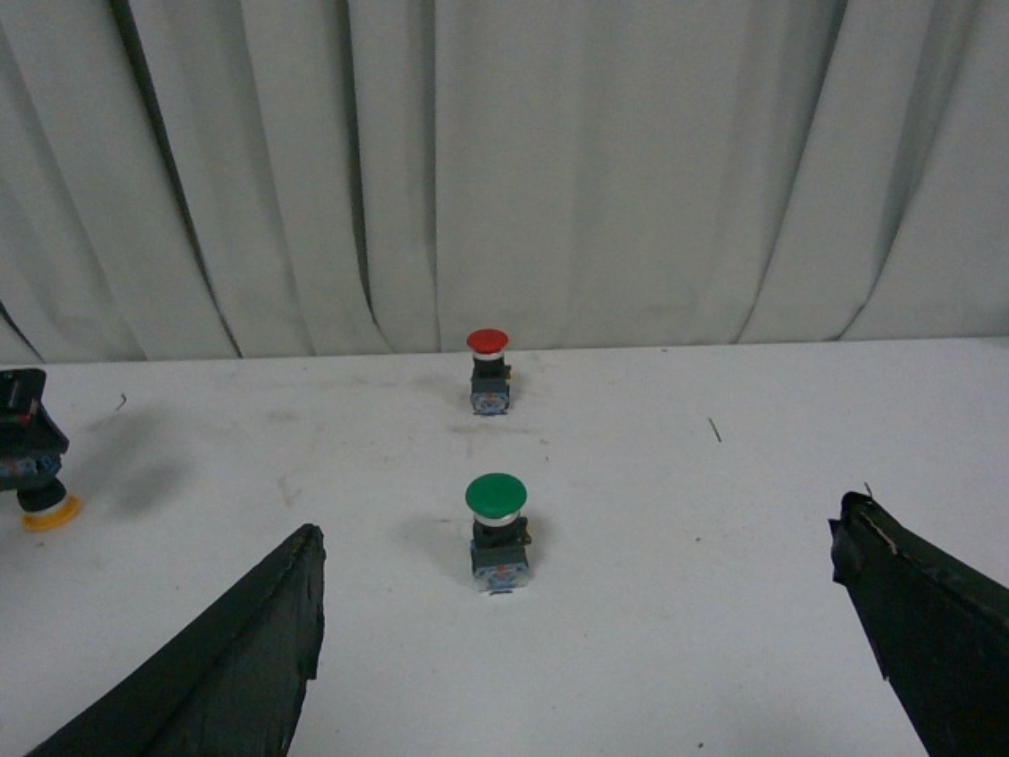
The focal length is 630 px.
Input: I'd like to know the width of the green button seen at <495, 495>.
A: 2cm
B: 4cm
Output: B: 4cm
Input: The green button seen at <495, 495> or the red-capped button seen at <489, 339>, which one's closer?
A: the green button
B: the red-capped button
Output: A: the green button
